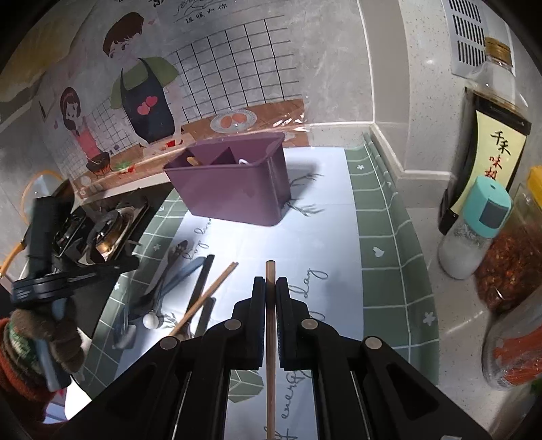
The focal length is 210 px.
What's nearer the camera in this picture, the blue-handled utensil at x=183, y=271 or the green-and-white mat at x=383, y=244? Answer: green-and-white mat
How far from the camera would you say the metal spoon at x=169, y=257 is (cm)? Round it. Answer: 31
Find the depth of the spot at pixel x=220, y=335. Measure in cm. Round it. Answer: 7
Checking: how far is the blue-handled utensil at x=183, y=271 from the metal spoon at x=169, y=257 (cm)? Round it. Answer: 5
